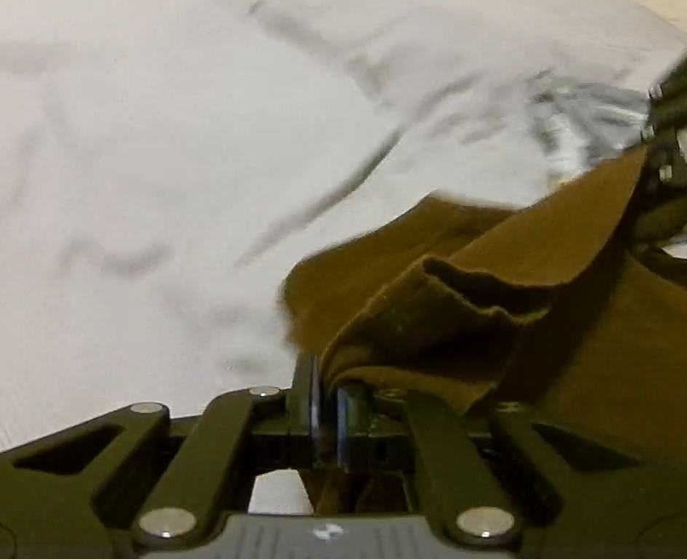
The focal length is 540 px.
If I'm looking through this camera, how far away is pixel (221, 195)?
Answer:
347mm from the camera.
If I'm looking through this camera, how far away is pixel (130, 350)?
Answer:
240mm from the camera.
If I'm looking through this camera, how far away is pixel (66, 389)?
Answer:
215mm from the camera.
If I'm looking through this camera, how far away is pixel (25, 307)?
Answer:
243mm from the camera.
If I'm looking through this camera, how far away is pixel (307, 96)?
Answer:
475mm from the camera.
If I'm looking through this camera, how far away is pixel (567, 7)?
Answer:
798mm from the camera.
